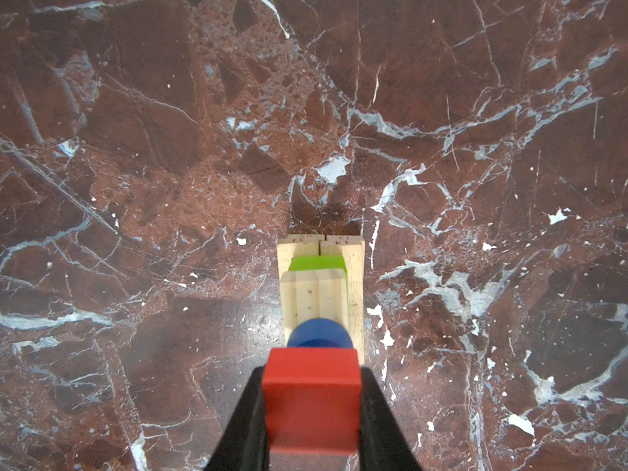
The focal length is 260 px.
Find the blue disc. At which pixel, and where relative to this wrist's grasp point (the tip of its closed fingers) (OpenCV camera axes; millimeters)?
(319, 333), offset (1, -14, 11)

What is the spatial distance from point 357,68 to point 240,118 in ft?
0.26

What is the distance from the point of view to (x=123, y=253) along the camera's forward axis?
190 mm

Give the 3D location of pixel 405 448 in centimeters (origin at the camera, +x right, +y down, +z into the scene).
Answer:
(2.1, 4.7, 6.2)

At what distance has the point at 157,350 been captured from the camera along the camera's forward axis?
204 millimetres

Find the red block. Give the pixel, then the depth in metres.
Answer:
(313, 396), 0.081 metres

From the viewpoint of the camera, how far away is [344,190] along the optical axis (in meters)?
0.18

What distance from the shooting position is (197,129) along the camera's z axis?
0.565 feet

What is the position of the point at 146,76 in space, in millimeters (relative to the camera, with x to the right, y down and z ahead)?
(-104, -93, 167)

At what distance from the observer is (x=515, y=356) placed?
199 mm

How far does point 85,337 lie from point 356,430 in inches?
8.71

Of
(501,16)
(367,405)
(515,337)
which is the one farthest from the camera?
(515,337)

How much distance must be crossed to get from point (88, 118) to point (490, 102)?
257mm

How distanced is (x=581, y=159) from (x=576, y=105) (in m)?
0.03

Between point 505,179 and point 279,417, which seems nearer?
point 279,417

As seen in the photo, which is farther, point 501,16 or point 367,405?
point 501,16

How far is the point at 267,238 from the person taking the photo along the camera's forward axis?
0.18 metres

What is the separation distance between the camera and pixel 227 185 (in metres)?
0.18

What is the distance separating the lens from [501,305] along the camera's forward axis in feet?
0.63
